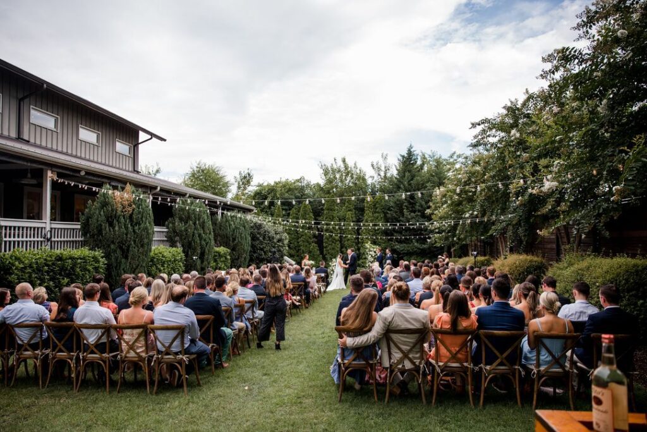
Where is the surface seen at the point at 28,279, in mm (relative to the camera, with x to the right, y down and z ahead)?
(-5821, 1258, 8234)

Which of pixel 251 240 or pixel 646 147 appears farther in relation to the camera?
pixel 251 240

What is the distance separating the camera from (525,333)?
473 cm

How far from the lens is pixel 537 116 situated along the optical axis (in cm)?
1146

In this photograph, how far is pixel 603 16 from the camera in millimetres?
5738

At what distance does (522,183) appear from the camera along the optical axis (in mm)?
11594

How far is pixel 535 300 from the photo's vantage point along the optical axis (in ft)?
18.4

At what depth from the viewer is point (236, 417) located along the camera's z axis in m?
4.60

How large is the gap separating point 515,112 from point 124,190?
13013 millimetres

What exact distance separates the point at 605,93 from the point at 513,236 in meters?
8.49

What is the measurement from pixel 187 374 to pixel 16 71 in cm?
1156

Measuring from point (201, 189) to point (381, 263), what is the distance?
91.6ft

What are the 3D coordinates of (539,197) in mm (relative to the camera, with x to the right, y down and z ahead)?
(5987, -508, 11594)

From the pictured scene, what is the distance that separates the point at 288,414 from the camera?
4680 mm

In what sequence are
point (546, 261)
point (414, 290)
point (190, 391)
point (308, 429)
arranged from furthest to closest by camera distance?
point (546, 261) > point (414, 290) > point (190, 391) > point (308, 429)

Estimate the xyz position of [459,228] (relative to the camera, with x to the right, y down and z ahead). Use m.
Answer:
(5.77, 0.54, 17.78)

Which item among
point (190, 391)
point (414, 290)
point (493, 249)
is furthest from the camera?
point (493, 249)

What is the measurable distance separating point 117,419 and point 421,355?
346 cm

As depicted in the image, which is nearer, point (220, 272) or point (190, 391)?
point (190, 391)

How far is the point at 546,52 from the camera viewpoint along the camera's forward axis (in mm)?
7617

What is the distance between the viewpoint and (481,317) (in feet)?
16.4

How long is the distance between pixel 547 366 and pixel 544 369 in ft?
0.16

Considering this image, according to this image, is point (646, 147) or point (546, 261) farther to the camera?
point (546, 261)
